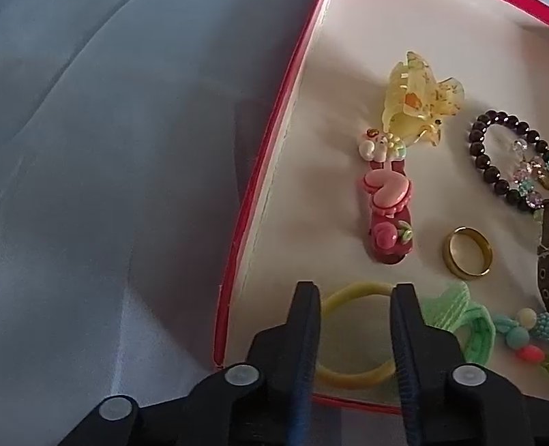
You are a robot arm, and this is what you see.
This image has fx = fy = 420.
Operator: The surface at x=181, y=103 from the surface at x=514, y=310, distance? I need it in inches.
Robot: 6.4
Operator: I'd like the distance from the camera to the pink clip. I need it in inches.
Robot: 6.0
Operator: From the camera's viewpoint, is the surface at x=200, y=416 closer in than the surface at x=504, y=129?
Robot: yes
